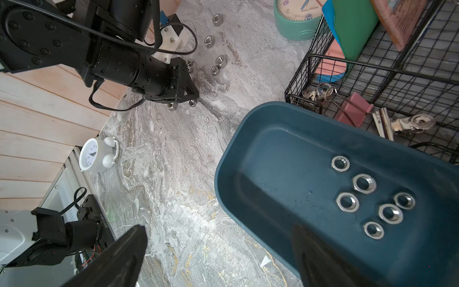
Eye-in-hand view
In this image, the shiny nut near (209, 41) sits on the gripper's left.
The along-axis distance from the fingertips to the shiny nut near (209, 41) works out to 0.40 m.
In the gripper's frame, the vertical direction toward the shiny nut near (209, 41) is up.
